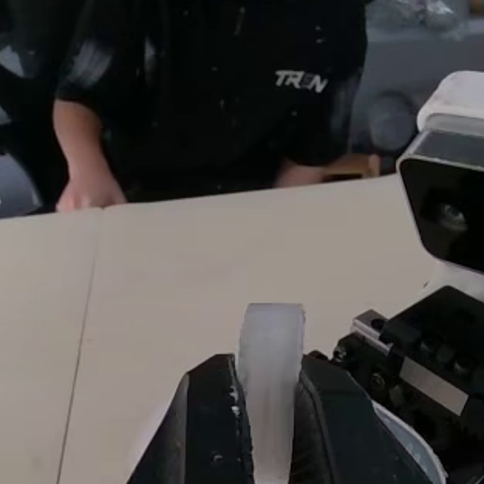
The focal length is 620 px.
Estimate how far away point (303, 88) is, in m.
0.885
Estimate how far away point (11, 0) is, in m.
0.971
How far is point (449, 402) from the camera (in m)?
0.156
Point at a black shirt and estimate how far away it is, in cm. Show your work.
Pixel: (214, 82)
Opposite edges: (62, 77), (359, 77)
Size in pixels = 359 − 62 = 297 px
True size ≈ 43.7 cm
Distance from the camera = focal length × true size / size in pixels = 620 × 43.7 / 297 = 91.2 cm
